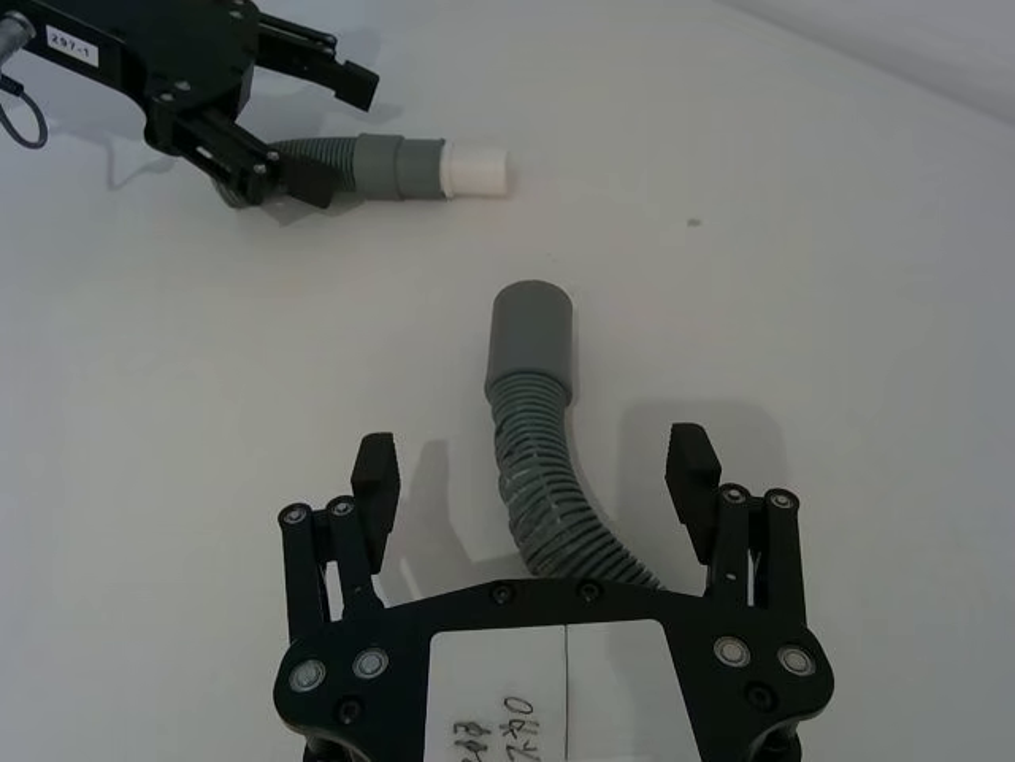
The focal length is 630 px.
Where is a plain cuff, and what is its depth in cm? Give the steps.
Pixel: (530, 332)
Edges: (491, 334), (571, 342)
Apparent size = √((571 - 491)² + (342 - 334)²) = 80 px
Actual size ≈ 2.4 cm
Distance from the camera = focal length · actual size / apparent size = 630 · 2.4 / 80 = 18.9 cm
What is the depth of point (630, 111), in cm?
28.4
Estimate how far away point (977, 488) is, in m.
0.170
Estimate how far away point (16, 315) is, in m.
0.261
